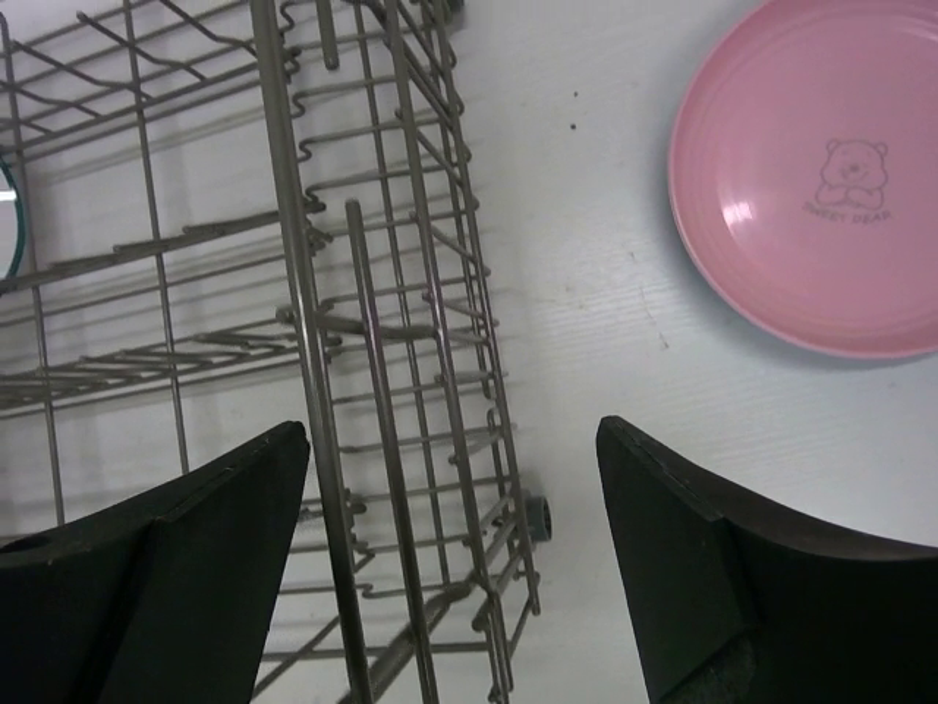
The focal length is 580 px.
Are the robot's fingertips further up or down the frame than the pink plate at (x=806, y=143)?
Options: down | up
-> down
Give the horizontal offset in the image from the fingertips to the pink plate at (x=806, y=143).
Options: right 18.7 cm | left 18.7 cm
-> right 18.7 cm
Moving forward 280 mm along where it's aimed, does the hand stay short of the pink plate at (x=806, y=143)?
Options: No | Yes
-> No
